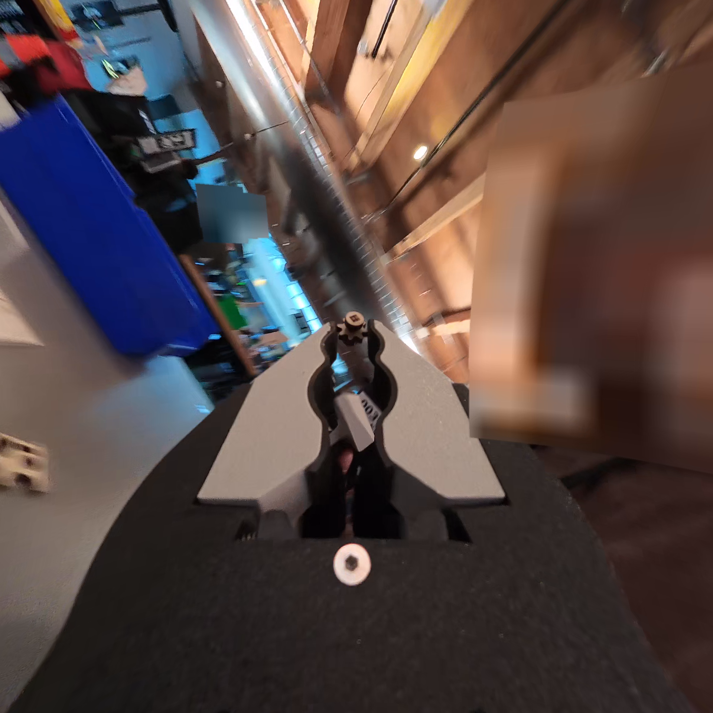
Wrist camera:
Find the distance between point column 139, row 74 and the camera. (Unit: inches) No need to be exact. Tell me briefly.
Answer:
Seen from the camera, point column 139, row 74 lies at a depth of 121 inches.
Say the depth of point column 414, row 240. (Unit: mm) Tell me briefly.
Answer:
The distance from the camera to point column 414, row 240 is 3624 millimeters.
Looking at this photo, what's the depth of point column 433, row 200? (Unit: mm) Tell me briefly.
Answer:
The z-distance from the camera to point column 433, row 200 is 3551 millimeters.
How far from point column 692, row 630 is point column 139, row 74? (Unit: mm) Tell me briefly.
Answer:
The distance of point column 139, row 74 from point column 692, row 630 is about 4857 millimeters.
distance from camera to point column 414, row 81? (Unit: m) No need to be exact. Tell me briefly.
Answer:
Measured from the camera, point column 414, row 81 is 2.82 meters away.
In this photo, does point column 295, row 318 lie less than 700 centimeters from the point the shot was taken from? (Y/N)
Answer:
Y
